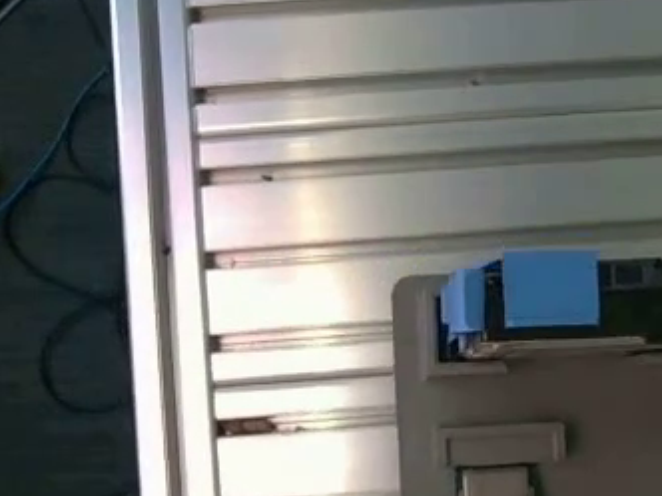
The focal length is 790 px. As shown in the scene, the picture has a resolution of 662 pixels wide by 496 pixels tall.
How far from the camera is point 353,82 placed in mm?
396

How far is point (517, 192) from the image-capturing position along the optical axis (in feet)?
1.239

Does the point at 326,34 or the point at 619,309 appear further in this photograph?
the point at 326,34

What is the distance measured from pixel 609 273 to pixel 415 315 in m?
0.157

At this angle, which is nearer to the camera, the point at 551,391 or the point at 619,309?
the point at 619,309

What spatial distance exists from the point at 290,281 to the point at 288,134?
0.235ft

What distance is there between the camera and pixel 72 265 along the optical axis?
128.2 centimetres

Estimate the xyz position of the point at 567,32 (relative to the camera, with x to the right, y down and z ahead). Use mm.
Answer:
(115, -105, 387)

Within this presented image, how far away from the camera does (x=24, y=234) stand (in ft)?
4.255

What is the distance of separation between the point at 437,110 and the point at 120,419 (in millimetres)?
981

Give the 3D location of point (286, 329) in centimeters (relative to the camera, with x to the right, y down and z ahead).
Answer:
(-2.1, 3.9, 38.0)

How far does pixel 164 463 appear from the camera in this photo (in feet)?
1.226

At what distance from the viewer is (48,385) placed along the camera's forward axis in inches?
49.40

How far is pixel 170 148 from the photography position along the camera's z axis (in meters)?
0.400

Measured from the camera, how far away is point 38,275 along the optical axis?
50.55 inches

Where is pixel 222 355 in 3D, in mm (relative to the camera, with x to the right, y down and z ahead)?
(-51, 52, 382)

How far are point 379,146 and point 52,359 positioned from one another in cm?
100.4

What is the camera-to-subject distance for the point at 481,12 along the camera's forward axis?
0.394m

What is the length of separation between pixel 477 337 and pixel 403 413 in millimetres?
148

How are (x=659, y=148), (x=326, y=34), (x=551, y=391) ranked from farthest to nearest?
(x=326, y=34) → (x=659, y=148) → (x=551, y=391)

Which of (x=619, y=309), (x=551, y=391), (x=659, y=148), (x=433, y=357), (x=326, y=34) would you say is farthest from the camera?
(x=326, y=34)

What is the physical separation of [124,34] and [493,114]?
0.182 metres

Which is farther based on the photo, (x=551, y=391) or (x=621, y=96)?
(x=621, y=96)
